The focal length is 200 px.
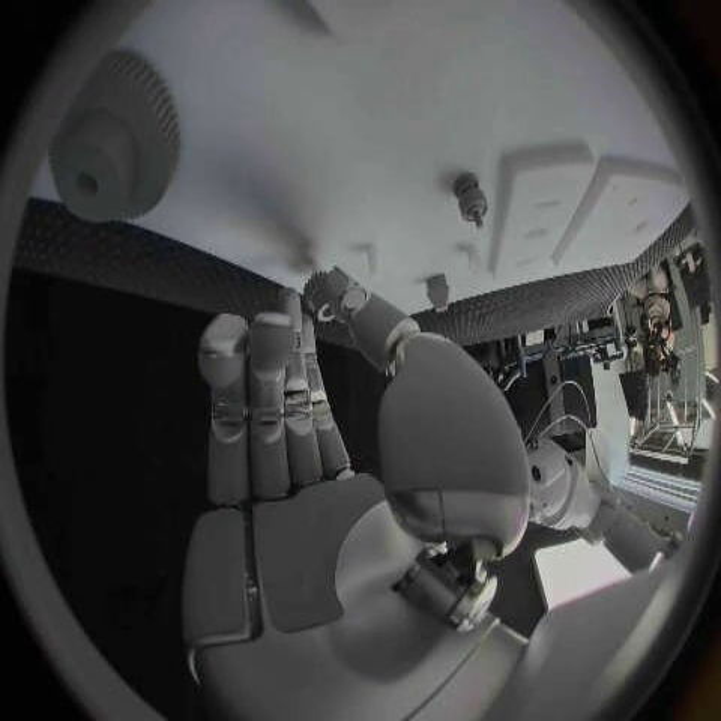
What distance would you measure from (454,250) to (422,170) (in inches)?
2.85

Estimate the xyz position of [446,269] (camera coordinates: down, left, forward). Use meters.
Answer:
(-0.063, -0.080, 0.160)

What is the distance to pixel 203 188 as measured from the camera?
0.065 meters

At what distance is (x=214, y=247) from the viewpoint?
0.102 meters

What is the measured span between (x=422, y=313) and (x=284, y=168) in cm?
24.3

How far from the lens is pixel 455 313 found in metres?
0.284

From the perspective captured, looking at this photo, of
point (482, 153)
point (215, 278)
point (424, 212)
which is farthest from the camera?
point (215, 278)

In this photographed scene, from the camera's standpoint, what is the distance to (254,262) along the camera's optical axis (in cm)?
12.5

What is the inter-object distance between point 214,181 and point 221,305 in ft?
0.452

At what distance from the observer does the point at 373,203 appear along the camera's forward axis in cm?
9.4

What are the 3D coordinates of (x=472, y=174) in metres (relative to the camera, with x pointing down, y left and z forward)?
(-0.072, -0.057, 0.073)

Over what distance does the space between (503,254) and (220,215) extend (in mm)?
190

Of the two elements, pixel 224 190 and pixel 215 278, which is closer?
pixel 224 190

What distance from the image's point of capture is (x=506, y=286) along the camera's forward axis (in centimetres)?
19.0

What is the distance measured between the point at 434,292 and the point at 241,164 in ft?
0.517

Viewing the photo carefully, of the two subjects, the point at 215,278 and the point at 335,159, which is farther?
the point at 215,278

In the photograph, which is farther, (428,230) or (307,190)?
(428,230)

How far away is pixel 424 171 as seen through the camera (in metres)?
0.075

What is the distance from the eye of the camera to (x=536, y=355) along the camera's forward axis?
77.4 cm

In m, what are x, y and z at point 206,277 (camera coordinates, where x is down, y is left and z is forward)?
(-0.052, 0.116, 0.130)

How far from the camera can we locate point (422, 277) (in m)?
0.171

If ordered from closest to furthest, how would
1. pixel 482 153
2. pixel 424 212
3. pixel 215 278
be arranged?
1. pixel 482 153
2. pixel 424 212
3. pixel 215 278

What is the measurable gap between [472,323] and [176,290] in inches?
17.24
